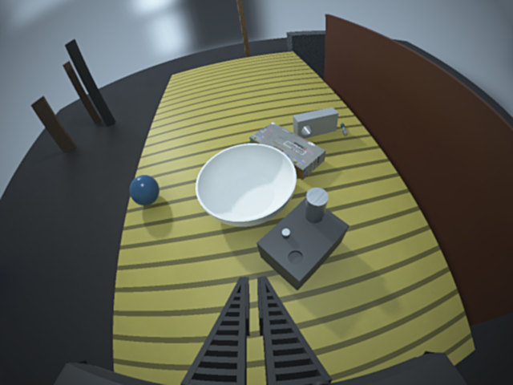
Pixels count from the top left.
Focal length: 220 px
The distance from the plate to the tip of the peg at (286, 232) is 12 millimeters.
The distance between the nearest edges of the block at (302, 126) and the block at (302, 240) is 207 millimeters.
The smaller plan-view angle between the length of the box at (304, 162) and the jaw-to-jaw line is 50 degrees.
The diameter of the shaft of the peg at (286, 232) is 11 millimeters.
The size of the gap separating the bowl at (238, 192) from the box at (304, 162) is 16 millimeters.
